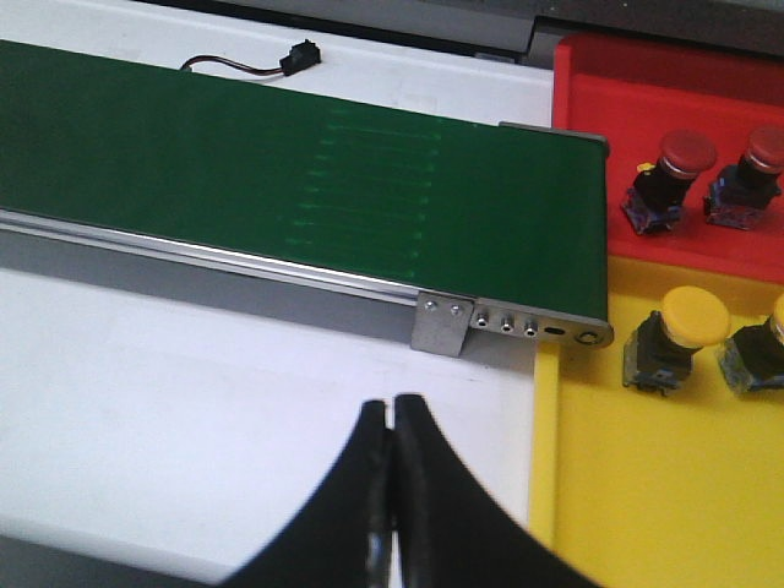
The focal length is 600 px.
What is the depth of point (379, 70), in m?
0.57
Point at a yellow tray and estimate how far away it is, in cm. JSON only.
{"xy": [657, 490], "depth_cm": 35.6}
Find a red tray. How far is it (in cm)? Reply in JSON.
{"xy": [630, 91], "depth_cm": 56.5}
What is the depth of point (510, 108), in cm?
55.0
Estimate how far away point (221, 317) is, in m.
0.41
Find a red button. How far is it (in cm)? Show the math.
Position in the image: (687, 150)
Endpoints: (662, 151), (716, 151)
Apparent size = 716 - 662 = 54 px
Actual size ≈ 3.5 cm
Depth = focal length * actual size / apparent size = 600 * 3.5 / 54 = 38.9 cm
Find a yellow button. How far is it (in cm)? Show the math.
Position in the image: (695, 317)
Endpoints: (662, 316), (729, 316)
Apparent size = 729 - 662 = 67 px
Actual size ≈ 3.6 cm
Depth = focal length * actual size / apparent size = 600 * 3.6 / 67 = 32.2 cm
